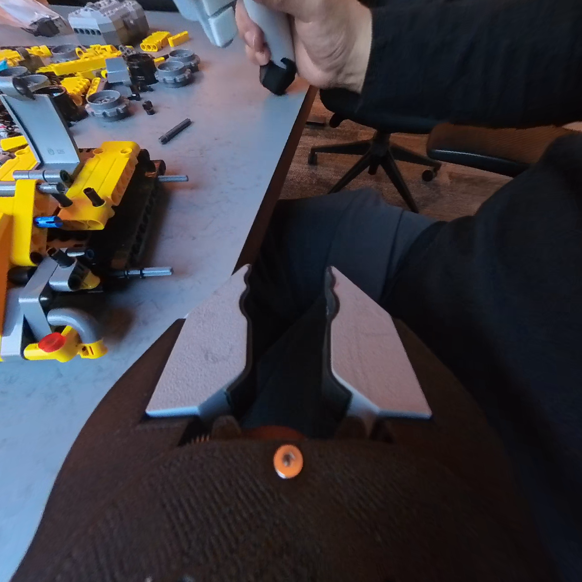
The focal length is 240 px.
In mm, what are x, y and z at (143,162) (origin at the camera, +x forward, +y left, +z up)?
(171, 103, 90)

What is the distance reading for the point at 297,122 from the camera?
9.69 inches

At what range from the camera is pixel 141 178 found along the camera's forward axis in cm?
16.9

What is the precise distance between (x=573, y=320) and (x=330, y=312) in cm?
10.9

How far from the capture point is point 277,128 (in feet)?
0.77

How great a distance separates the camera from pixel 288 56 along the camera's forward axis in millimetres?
241

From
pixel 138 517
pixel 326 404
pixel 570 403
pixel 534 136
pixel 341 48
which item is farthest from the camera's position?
pixel 534 136

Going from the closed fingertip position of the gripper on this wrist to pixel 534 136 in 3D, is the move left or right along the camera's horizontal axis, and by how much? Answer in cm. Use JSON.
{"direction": "right", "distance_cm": 27.1}

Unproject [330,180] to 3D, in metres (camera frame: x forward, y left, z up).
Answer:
(1.229, -0.199, 0.556)

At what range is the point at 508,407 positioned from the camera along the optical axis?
0.382 feet

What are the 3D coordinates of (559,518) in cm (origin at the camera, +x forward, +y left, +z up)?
(9.4, -10.4, -8.8)

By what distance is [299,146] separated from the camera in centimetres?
138.7

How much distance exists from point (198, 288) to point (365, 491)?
0.12 metres

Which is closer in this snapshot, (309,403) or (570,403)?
(570,403)

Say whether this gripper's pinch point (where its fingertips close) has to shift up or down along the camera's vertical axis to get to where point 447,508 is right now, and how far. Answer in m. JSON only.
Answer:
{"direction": "down", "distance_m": 0.054}

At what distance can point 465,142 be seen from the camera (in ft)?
0.94

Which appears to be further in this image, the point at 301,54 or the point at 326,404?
the point at 301,54

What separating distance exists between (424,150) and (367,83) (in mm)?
1462

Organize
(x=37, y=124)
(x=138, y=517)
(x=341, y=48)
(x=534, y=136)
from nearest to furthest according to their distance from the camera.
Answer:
(x=138, y=517) → (x=37, y=124) → (x=341, y=48) → (x=534, y=136)

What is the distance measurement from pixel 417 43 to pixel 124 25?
1.267 ft

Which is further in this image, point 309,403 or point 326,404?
point 309,403

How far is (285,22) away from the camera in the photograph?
219mm

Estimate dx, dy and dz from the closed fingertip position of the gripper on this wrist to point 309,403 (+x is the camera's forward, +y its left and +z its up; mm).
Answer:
(39, -15, -103)

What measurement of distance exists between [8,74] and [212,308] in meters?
0.41

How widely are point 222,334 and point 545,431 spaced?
139 millimetres

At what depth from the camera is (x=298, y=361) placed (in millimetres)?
212

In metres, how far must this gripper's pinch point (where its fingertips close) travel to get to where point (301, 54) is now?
0.23
